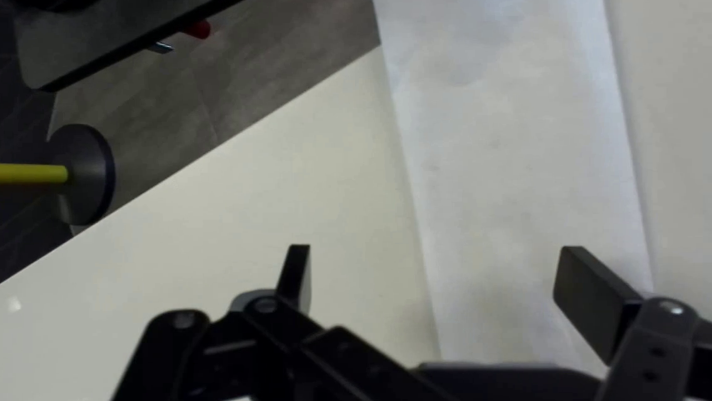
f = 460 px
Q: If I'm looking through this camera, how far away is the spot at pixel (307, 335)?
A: 3.9 inches
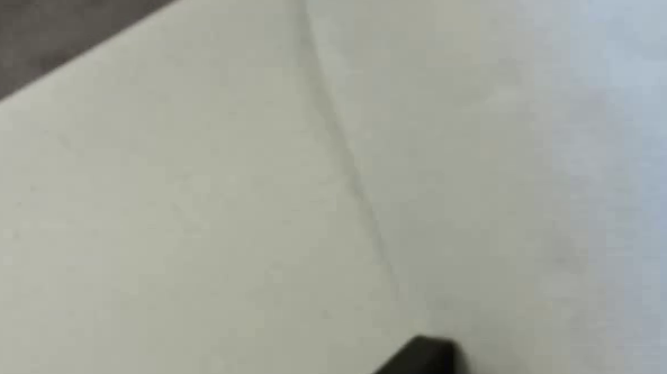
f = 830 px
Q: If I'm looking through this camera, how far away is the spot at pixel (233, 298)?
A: 6.2 inches
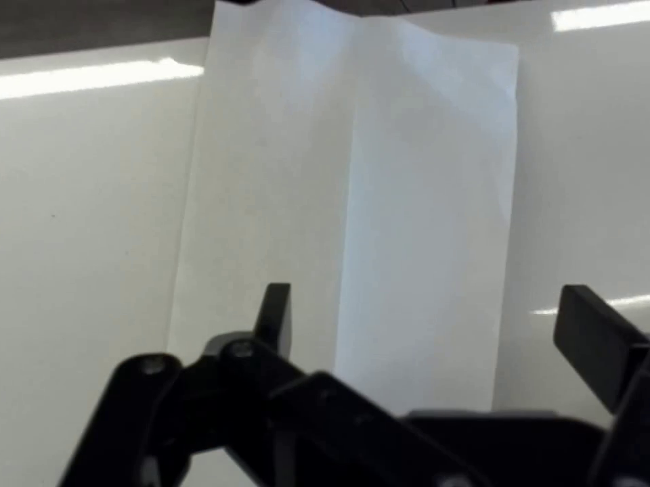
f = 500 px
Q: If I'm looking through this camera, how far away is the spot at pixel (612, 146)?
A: 10.0 inches
